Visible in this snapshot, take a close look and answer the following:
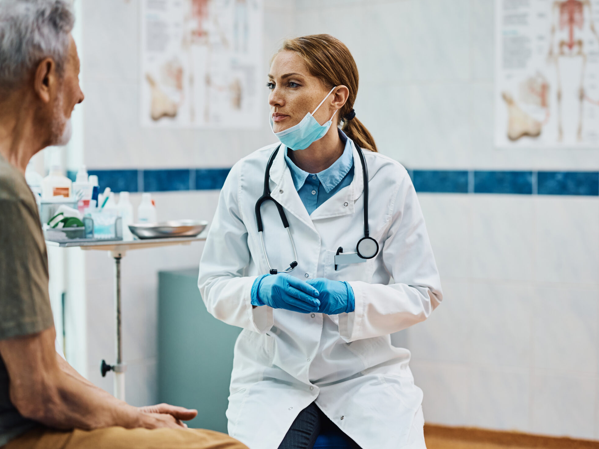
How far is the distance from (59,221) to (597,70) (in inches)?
84.5

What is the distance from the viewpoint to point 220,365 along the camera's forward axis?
2709 mm

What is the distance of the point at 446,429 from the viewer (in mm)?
3085

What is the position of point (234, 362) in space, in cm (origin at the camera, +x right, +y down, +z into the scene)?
(-17, 36, 177)

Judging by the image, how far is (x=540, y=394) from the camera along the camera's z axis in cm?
293

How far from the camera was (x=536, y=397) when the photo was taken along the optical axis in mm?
2937

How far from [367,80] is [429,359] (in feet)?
4.33

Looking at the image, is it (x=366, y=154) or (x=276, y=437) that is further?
(x=366, y=154)

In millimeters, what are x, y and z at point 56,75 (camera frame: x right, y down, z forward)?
(-360, -221, 1022)

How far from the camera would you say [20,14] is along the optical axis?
98cm

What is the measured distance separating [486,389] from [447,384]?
0.17 metres

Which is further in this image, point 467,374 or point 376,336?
point 467,374

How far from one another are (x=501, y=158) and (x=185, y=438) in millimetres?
2195

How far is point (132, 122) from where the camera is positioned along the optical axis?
2894mm

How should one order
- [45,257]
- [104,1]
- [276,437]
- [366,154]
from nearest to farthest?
[45,257] < [276,437] < [366,154] < [104,1]

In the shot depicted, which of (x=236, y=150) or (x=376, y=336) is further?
(x=236, y=150)

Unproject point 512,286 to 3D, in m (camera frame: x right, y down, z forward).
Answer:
(0.93, 0.27, 2.95)

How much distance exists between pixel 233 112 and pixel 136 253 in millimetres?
775

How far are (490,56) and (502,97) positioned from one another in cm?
19

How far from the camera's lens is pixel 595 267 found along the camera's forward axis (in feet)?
9.24

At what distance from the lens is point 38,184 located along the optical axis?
2232mm

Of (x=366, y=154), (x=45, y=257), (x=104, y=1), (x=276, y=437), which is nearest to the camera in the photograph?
(x=45, y=257)

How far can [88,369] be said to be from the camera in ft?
9.34
